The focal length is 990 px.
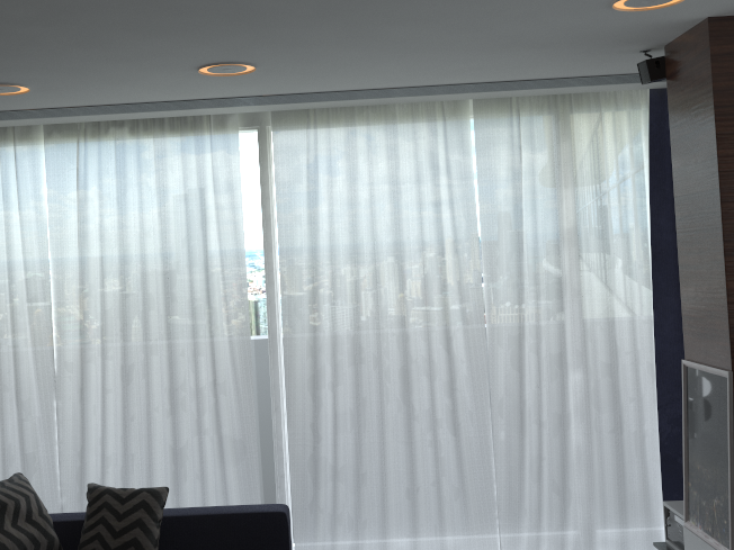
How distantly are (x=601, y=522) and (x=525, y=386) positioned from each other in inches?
33.7

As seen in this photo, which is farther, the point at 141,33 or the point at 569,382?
the point at 569,382

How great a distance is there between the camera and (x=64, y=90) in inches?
175

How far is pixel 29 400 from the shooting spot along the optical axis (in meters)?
5.50

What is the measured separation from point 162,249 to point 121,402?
34.8 inches

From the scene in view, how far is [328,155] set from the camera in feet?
17.9

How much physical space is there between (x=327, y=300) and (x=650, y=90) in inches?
82.9

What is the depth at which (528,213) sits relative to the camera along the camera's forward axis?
5.54m

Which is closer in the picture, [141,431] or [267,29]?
[267,29]

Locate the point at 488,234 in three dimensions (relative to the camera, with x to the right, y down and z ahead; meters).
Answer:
(0.66, -0.22, 5.51)

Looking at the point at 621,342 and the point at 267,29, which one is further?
the point at 621,342

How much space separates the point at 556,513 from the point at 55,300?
300 centimetres

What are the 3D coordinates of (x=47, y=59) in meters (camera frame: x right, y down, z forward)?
(-1.25, -0.85, 3.79)

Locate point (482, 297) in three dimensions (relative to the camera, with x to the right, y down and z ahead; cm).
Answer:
(63, 12, 551)

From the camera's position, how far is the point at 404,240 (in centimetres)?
549

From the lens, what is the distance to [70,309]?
18.1 feet

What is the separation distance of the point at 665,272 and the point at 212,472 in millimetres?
2724

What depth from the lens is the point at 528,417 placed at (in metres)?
5.56

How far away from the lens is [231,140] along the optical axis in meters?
5.51

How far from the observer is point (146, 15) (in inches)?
128

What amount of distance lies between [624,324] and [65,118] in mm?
3236
